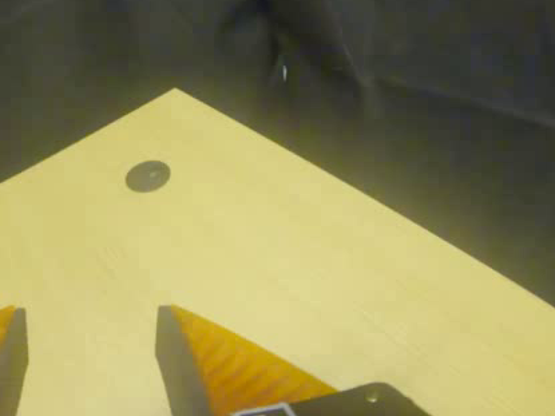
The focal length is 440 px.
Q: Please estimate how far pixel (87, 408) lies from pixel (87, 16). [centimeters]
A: about 54.2 cm
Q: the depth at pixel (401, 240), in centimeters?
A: about 41.0 cm
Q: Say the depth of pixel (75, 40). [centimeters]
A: about 51.5 cm
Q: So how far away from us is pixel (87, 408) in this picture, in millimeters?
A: about 291 mm
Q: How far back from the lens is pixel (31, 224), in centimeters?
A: about 45.1 cm
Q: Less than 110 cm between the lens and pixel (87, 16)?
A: yes
